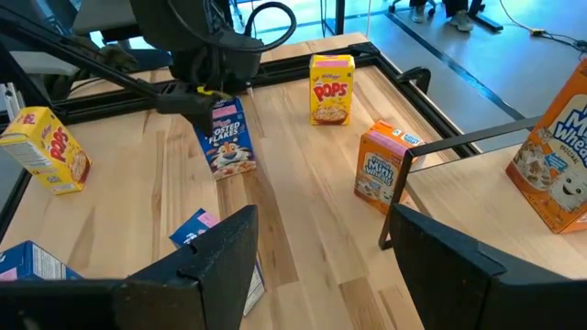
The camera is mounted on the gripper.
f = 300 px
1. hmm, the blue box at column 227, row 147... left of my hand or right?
Left, judging by the image.
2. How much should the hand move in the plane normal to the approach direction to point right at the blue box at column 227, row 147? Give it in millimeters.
The alignment correction needed for the blue box at column 227, row 147 in the end effector's frame is 122 mm to the left and 77 mm down.
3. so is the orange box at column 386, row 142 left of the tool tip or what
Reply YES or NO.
NO
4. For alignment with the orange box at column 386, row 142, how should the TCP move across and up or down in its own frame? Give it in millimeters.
Move 94 mm to the right and 44 mm down.
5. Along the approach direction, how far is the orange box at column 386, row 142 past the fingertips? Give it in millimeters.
Estimated 251 mm.
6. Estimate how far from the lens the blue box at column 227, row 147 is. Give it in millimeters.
About 454 mm.
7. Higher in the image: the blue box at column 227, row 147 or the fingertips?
In the image, the blue box at column 227, row 147 appears higher than the fingertips.
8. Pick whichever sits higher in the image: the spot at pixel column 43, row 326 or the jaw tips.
The jaw tips are higher in the image.
